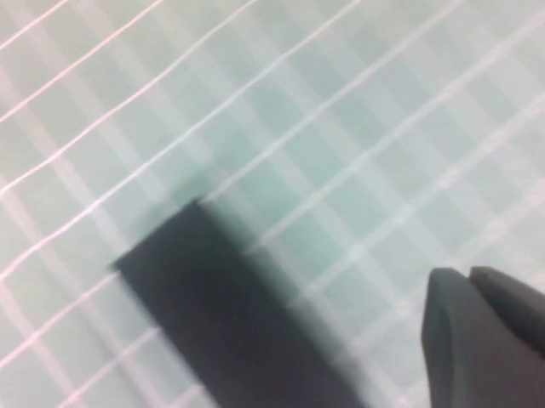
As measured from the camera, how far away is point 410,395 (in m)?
0.342

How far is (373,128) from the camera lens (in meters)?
0.384

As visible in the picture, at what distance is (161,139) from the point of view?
393 mm

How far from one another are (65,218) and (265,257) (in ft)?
0.492

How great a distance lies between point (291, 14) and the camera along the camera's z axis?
16.09 inches

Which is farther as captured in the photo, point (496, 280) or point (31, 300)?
point (31, 300)

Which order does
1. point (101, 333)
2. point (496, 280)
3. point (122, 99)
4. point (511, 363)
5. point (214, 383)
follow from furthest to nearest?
point (122, 99)
point (101, 333)
point (214, 383)
point (496, 280)
point (511, 363)

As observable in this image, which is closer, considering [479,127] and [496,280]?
[496,280]

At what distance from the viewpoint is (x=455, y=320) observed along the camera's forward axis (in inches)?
3.62

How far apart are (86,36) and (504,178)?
33.8 cm

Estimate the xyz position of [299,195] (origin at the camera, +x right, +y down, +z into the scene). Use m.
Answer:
(0.021, -0.015, 0.376)

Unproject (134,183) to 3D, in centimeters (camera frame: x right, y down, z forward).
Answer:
(-10.2, -2.4, 38.6)

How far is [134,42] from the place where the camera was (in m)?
0.414

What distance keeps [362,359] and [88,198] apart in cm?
22.8

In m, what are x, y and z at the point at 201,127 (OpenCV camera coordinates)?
(-0.053, -0.066, 0.393)

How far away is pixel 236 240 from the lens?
0.371 metres

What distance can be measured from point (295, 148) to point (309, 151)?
0.011 meters

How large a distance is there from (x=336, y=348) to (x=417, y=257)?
8.4 cm

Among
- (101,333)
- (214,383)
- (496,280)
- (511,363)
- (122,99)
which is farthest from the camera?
(122,99)

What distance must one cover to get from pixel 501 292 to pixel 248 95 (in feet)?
1.046

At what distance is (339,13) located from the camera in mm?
406

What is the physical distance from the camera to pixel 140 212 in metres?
0.380
